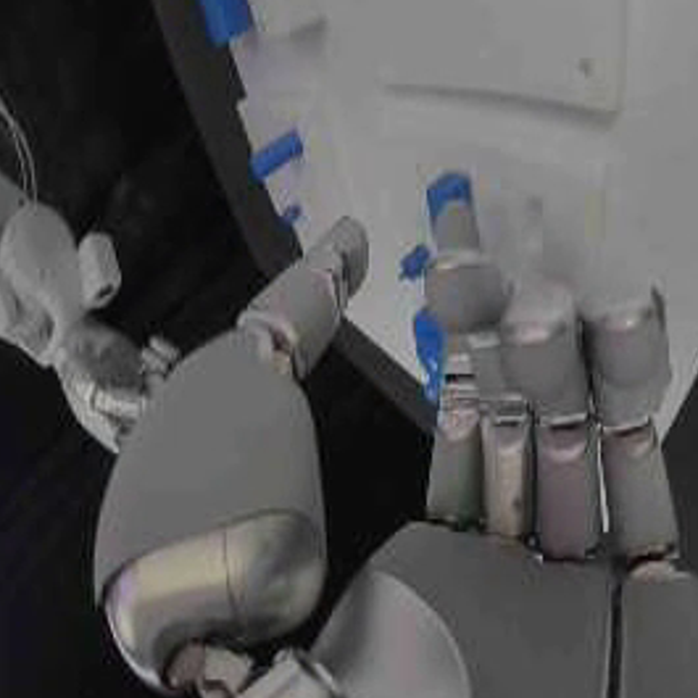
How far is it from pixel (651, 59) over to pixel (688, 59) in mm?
11 mm
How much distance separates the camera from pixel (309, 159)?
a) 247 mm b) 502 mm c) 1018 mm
a)
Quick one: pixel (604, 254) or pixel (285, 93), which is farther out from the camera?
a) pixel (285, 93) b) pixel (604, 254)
a)
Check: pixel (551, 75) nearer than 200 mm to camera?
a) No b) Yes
b)
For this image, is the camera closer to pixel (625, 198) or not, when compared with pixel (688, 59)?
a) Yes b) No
b)
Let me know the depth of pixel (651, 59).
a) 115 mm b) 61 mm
b)
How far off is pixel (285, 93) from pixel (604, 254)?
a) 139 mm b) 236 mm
b)
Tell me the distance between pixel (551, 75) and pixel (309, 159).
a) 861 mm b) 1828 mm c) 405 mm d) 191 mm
d)
